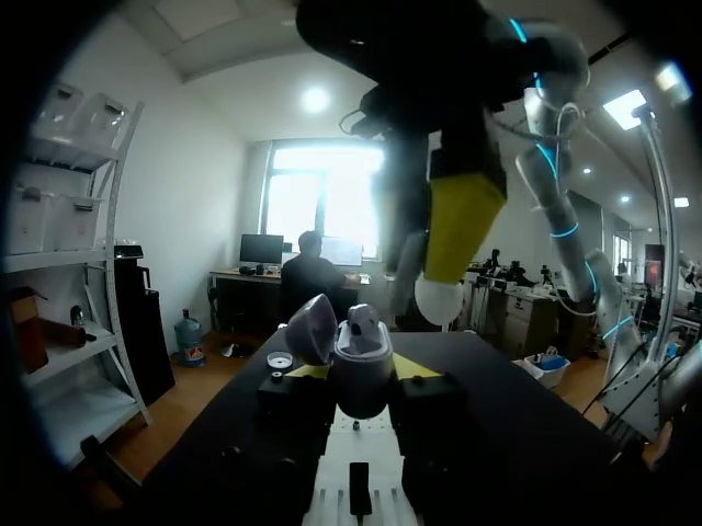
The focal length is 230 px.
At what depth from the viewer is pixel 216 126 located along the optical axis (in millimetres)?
1829

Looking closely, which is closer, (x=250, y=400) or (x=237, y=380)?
(x=250, y=400)

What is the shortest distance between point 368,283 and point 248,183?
2189 mm

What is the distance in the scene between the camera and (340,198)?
110.82 inches

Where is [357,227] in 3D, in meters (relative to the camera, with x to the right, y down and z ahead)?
(-0.057, -0.507, 2.841)

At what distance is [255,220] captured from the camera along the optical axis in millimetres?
2816

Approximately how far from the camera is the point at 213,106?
1.644m

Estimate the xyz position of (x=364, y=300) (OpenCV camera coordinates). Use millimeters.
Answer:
(37, 386, 2715)

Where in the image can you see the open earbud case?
[362,366]

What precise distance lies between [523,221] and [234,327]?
3.699 meters

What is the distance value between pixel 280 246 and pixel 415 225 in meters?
2.635

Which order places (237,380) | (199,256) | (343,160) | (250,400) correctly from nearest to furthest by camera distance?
(250,400) → (237,380) → (199,256) → (343,160)

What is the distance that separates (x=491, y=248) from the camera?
265.6cm

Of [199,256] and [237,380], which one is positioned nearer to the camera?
[237,380]

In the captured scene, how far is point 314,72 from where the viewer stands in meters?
1.435

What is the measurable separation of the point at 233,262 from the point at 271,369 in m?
2.689

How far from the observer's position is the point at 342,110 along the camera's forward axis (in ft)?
6.730

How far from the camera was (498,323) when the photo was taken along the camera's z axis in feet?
6.175

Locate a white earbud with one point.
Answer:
(440, 297)
